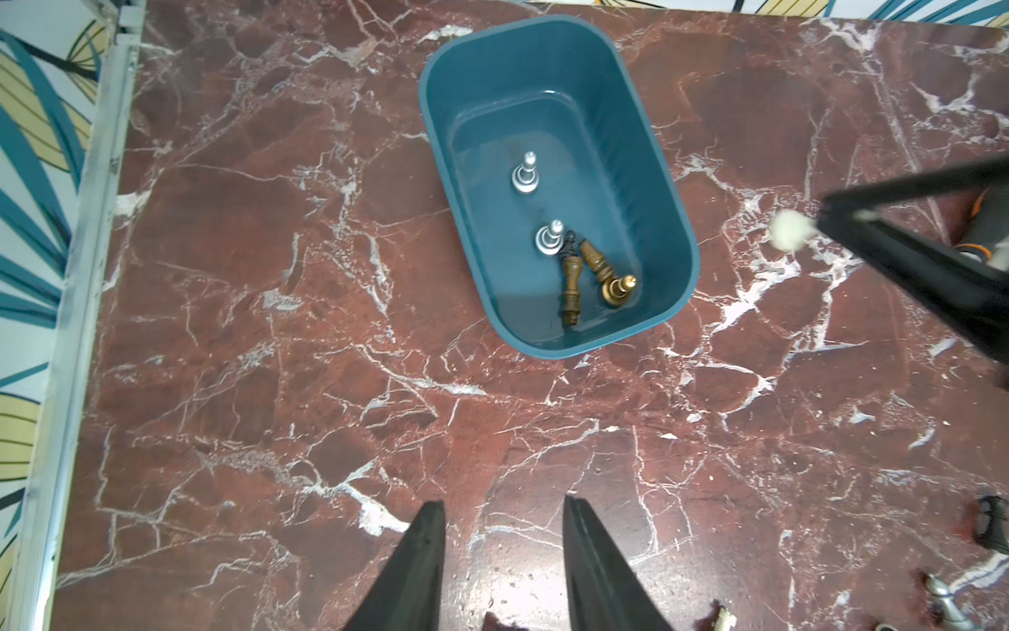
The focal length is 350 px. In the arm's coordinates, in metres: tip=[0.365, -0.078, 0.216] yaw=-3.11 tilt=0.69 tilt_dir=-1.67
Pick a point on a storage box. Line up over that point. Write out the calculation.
Storage box: pixel (595, 158)
Spot straight below the gripper: (476, 433)
Offset right in the picture ≈ 0.108 m
Offset up in the picture ≈ 0.234 m
Picture right, in the arm's axes = (cos(yaw), sin(yaw)) = (cos(-3.11), sin(-3.11)) = (-1.000, -0.032)
Picture up, in the arm's axes = (-sin(yaw), cos(yaw)) = (0.032, -1.000)
Move = offset right × picture right + offset up × picture up = 0.108 × (-1.000, -0.032) + 0.234 × (0.032, -1.000) = (-0.101, -0.237) m
Target = tip + move = (0.365, -0.078) + (-0.101, -0.237) = (0.264, -0.315) m
Distance to move = √((-0.101)² + (-0.237)²) = 0.258 m
Lined up before moving (within 0.02 m)? 0.258 ≥ 0.02, so no
